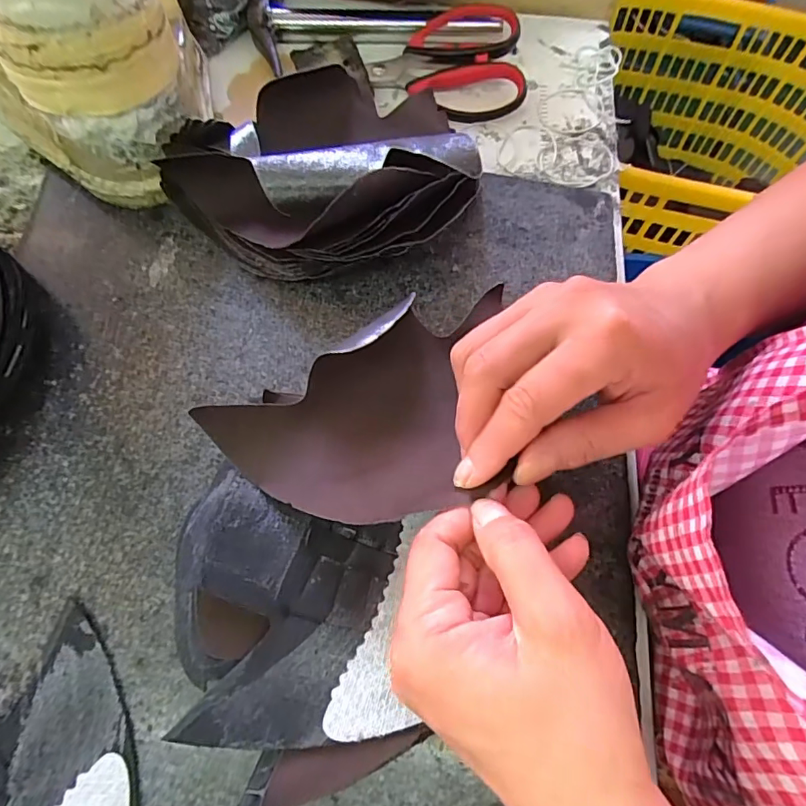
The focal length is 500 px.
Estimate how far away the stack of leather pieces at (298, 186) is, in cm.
32.9
